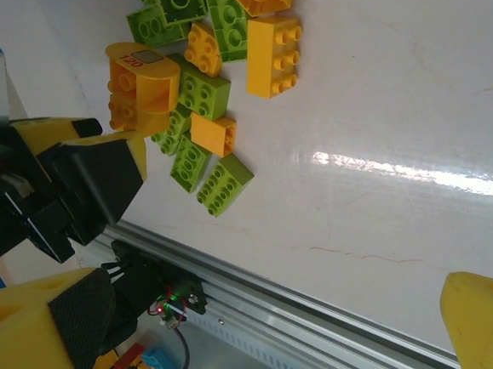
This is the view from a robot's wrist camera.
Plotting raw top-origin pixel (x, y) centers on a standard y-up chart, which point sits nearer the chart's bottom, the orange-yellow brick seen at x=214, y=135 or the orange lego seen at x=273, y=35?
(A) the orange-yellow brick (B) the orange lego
B

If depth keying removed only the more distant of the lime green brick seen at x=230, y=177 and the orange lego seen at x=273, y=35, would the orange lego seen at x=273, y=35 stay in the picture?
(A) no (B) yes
B

